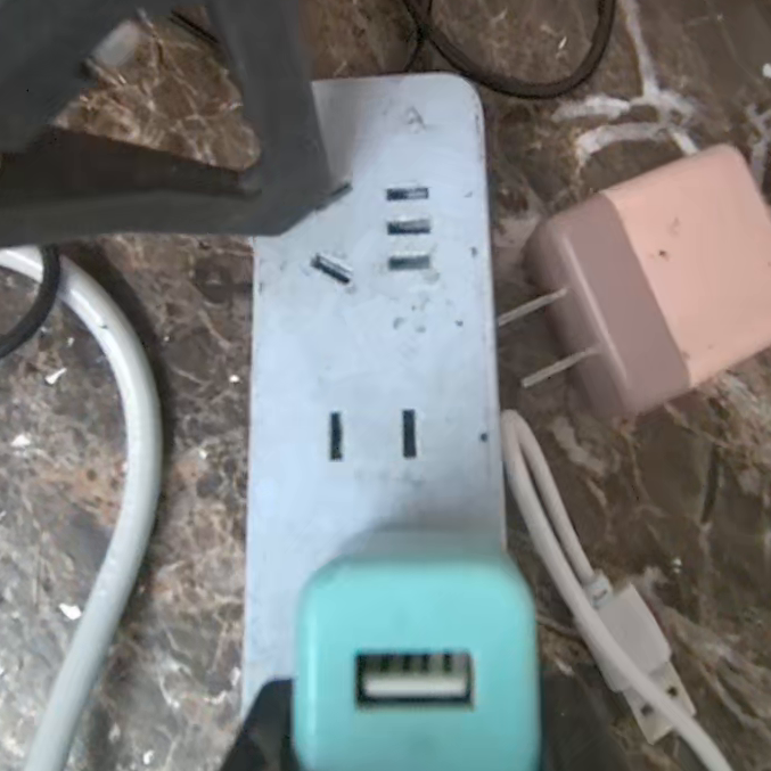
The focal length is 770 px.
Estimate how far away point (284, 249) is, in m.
0.141
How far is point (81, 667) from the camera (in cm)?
14.2
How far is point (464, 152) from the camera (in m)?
0.144
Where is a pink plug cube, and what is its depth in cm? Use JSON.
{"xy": [670, 280], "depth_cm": 15.3}
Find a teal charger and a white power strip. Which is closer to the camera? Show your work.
Teal charger: pixel (413, 740), depth ~ 7.7 cm
White power strip: pixel (375, 316), depth ~ 13.7 cm
Compare the depths: 7.7 < 13.7
Answer: teal charger
